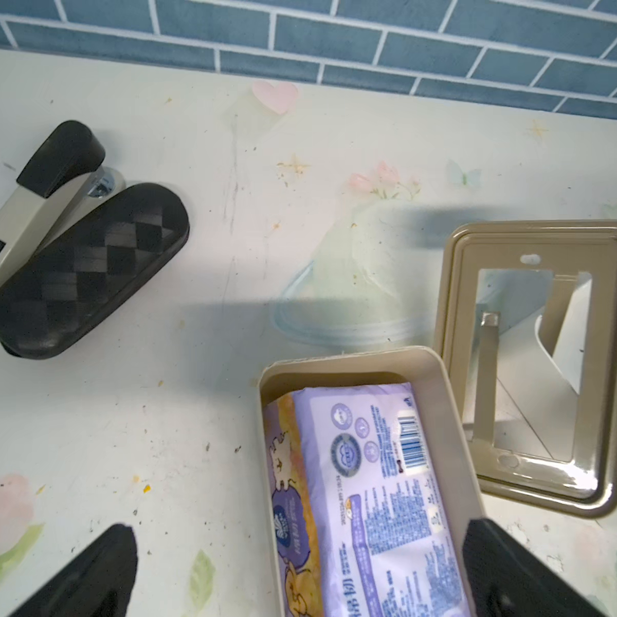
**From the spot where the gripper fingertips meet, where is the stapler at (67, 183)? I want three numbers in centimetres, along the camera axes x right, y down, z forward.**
(-17.9, -15.7, 17.0)

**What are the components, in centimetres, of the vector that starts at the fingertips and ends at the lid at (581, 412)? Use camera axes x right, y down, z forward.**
(18.2, -0.1, 12.9)

